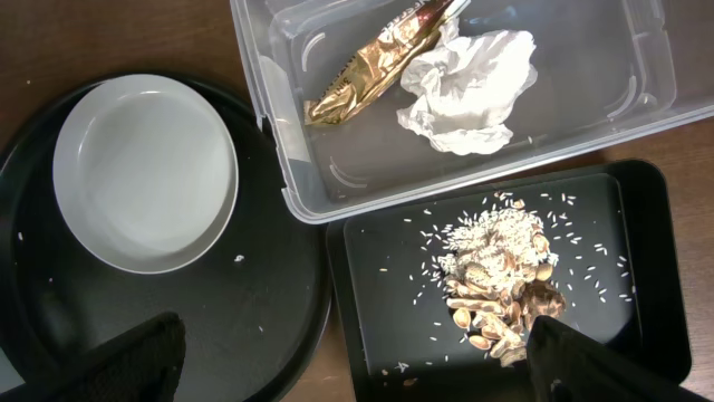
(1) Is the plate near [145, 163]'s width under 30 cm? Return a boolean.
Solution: True
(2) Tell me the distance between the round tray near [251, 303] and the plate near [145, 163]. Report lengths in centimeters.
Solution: 17.3 cm
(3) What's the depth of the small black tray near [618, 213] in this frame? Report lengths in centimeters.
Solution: 31.7 cm
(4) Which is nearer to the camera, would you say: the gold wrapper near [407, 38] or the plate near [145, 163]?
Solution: The gold wrapper
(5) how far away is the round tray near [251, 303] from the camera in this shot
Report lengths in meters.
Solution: 0.354 m
